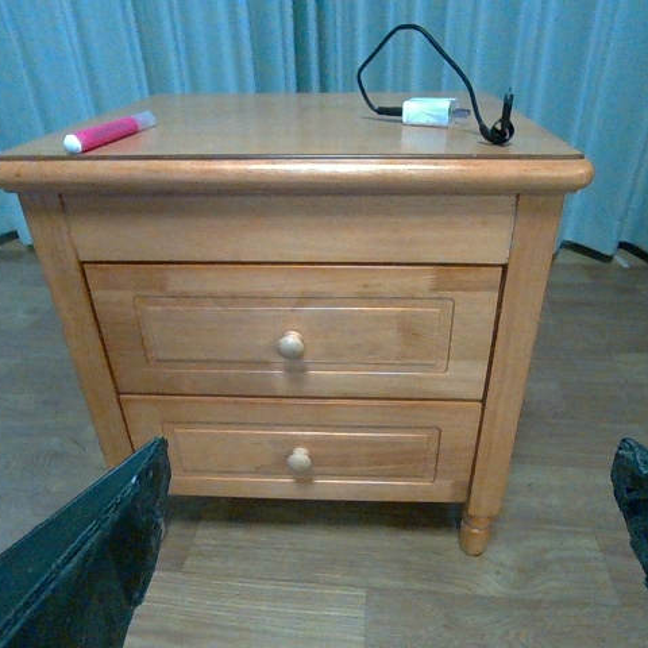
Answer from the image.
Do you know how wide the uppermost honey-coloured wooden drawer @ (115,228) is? roughly 0.057m
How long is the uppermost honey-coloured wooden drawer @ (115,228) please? roughly 0.375m
